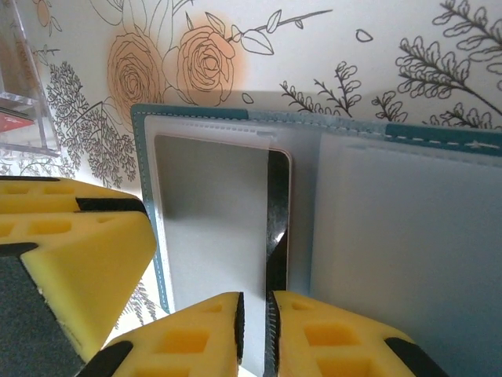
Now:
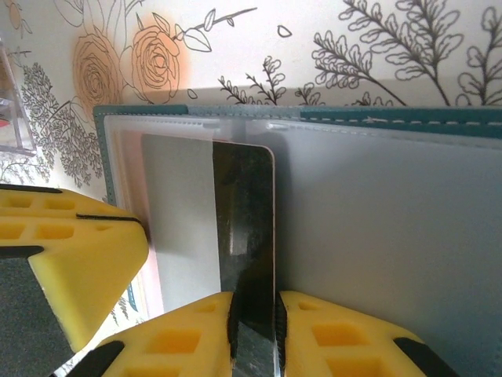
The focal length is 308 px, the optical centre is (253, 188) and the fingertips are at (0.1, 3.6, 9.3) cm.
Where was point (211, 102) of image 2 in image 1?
[269, 108]
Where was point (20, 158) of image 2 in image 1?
[42, 158]
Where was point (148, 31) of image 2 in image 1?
[199, 31]
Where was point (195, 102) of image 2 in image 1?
[250, 107]
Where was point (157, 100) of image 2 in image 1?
[205, 104]
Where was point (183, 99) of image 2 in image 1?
[237, 103]
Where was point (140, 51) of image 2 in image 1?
[187, 52]
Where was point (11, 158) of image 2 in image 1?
[31, 157]
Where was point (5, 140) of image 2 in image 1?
[26, 139]
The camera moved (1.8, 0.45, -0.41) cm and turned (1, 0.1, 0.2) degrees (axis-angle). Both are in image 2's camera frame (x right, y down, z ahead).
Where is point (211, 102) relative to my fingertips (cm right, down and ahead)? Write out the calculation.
Match in image 1: (269, 108)
Lens distortion: small
Without the rotation = (269, 108) rotated by (-1, -0.1, -0.2) degrees = (268, 114)
Disparity in x = 268 - 211 = 57 px
Pixels from centre = 268 - 253 = 15 px
Depth = (focal length * move right - pixels from centre * move ahead) / disparity = (308 * 1.8 - 15 * (-0.41)) / 57 = (554.4 - (-6.15)) / 57 = 560.55 / 57 = 9.8 cm
Right of the camera = (x - centre x) * depth / focal length = (211 - 253) * 9.8 / 308 = -1.3 cm
Down from the camera = (y - centre y) * depth / focal length = (102 - 188) * 9.8 / 308 = -2.7 cm
Offset = (right, down, depth) - fingertips = (-1.3, -2.7, 9.8) - (0.1, 3.6, 9.3) = (-1.4, -6.3, 0.5) cm
Would the fingertips close on that exact spot? no
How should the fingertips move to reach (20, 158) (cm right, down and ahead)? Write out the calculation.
Match in image 1: (42, 158)
Lens distortion: small
Without the rotation = (42, 158) rotated by (-1, -0.1, -0.2) degrees = (41, 164)
Disparity in x = 41 - 20 = 21 px
Pixels from centre = 41 - 253 = -212 px
Depth = (focal length * move right - pixels from centre * move ahead) / disparity = (308 * 1.8 - (-212) * (-0.41)) / 21 = (554.4 - 86.92) / 21 = 467.48 / 21 = 22.3 cm
Right of the camera: about -17.2 cm
Down from the camera: about -2.2 cm
Offset = (right, down, depth) - fingertips = (-17.2, -2.2, 22.3) - (0.1, 3.6, 9.3) = (-17.3, -5.8, 13.0) cm
Would the fingertips close on that exact spot? no
